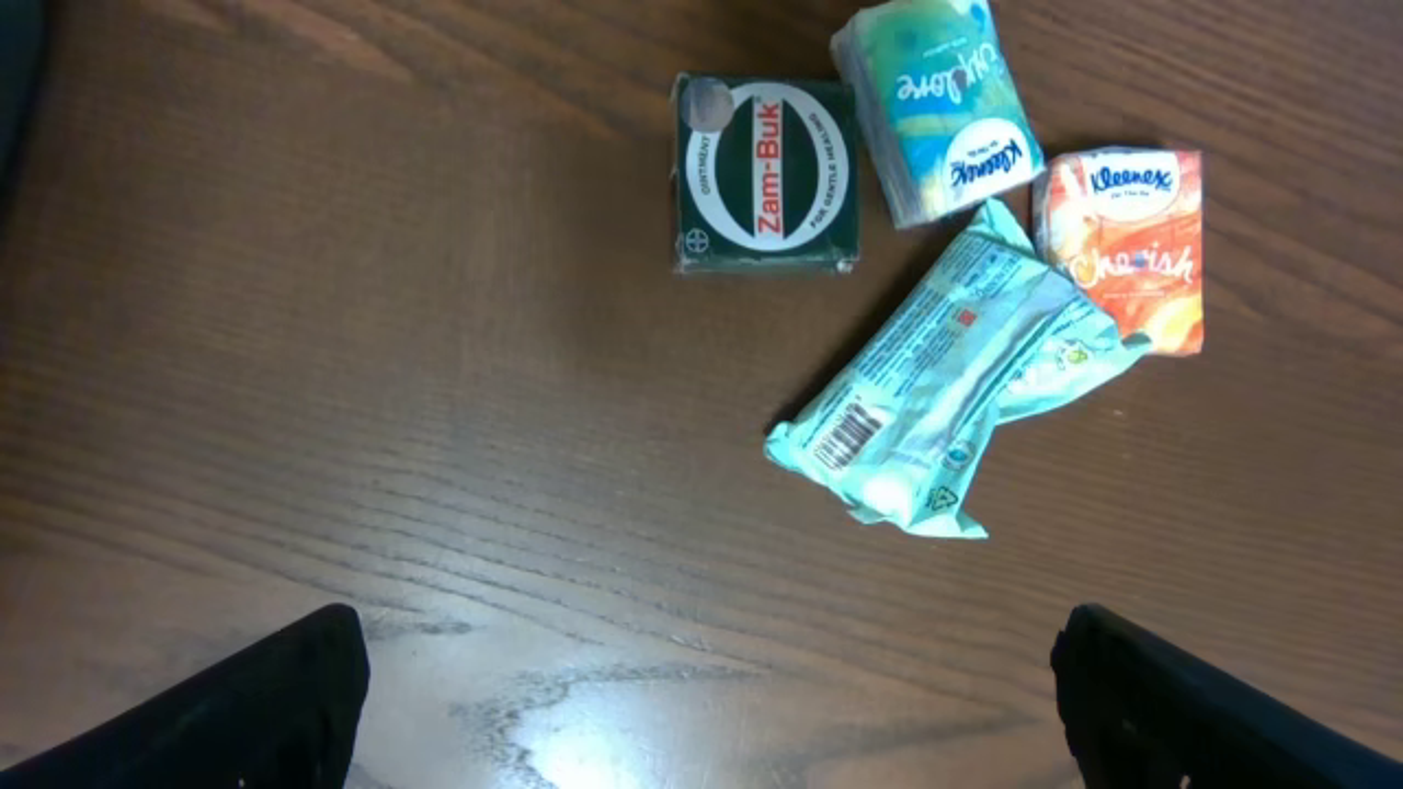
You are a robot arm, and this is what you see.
position of the barcode wrt camera, x right, y down, z forward, units metres? (0.052, 0.010, 0.244)
Hey, could you tell me where the green packet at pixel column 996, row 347 sits relative to the gripper camera? Give me x, y, z in metres, with the axes defined as x right, y down, z forward. (0.098, -0.017, 0.241)
